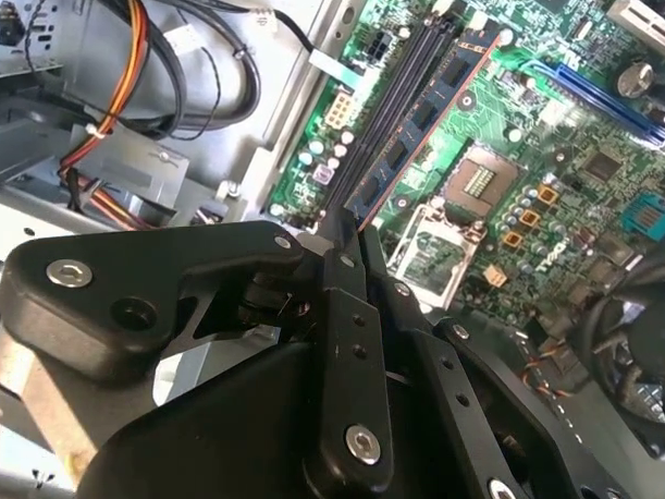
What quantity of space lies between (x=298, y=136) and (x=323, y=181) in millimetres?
32

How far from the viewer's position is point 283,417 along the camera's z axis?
7.0 cm

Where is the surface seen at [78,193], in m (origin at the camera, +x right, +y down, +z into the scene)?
(-0.137, -0.030, 0.230)

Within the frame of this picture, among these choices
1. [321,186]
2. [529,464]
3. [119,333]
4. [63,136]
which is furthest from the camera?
[321,186]

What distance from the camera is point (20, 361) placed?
67 millimetres

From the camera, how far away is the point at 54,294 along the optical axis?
0.064 meters

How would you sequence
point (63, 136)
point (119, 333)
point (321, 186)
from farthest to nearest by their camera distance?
1. point (321, 186)
2. point (63, 136)
3. point (119, 333)

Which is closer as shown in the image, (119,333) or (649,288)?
(119,333)

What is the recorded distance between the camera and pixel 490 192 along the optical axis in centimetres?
28.7

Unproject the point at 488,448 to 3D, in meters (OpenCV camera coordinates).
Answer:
(0.026, 0.033, 0.072)

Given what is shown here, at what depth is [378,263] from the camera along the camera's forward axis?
13.6 centimetres

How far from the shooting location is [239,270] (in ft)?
0.319

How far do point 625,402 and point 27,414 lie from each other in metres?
0.272

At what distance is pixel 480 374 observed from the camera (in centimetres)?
10.3

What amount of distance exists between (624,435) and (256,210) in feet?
0.876

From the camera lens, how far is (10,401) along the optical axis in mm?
72

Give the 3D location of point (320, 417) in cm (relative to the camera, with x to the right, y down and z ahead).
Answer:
(-0.2, 2.5, 6.4)

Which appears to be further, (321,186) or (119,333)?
(321,186)

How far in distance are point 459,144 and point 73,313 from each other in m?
0.254

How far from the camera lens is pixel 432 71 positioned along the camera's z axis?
0.811 feet

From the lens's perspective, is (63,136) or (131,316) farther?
(63,136)

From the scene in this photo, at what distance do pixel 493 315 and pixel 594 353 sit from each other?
0.278 ft

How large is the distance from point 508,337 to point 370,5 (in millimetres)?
264
